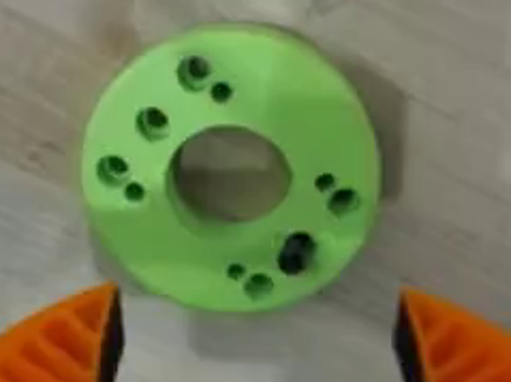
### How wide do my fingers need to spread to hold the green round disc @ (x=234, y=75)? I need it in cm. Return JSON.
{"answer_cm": 9}

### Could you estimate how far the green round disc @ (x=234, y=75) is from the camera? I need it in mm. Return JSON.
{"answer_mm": 213}

